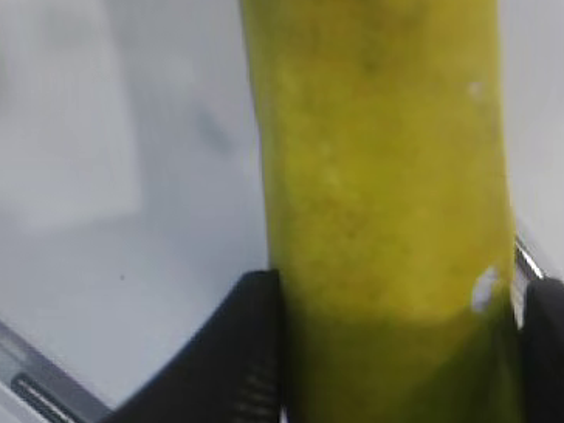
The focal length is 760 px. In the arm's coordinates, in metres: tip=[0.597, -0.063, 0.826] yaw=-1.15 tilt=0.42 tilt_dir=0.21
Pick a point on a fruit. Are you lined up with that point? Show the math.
Fruit: at (375, 95)
Spot straight below the gripper: (403, 331)
Offset right in the picture ≈ -0.006 m
Offset up in the picture ≈ 0.035 m
Picture right, in the arm's axes = (cos(yaw), sin(yaw)) = (cos(-1.15), sin(-1.15)) = (0.408, -0.913)
Picture up, in the arm's axes = (-sin(yaw), cos(yaw)) = (0.913, 0.408)
Move = offset right · picture right + offset up · picture up = -0.006 · (0.408, -0.913) + 0.035 · (0.913, 0.408) = (0.030, 0.020) m
Goal = tip + move = (0.597, -0.063) + (0.030, 0.020) = (0.627, -0.043) m
Distance to move = √(0.030² + 0.020²) = 0.036 m
Lined up (within 0.02 m)? 0.036 ≥ 0.02, so no
